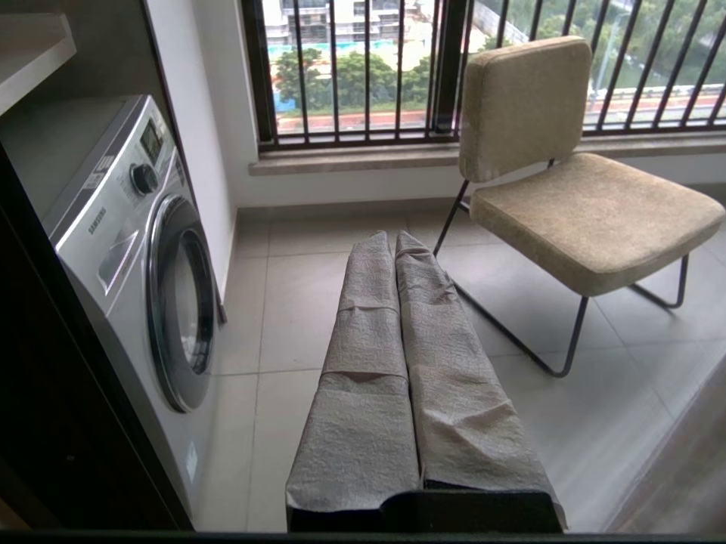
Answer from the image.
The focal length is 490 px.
estimated depth of the surface at (145,38) - 1.1 m
the surface at (145,38) to the surface at (333,26) straight line - 0.9 m
viewer distance to the beige chair at (569,174) - 1.7 m
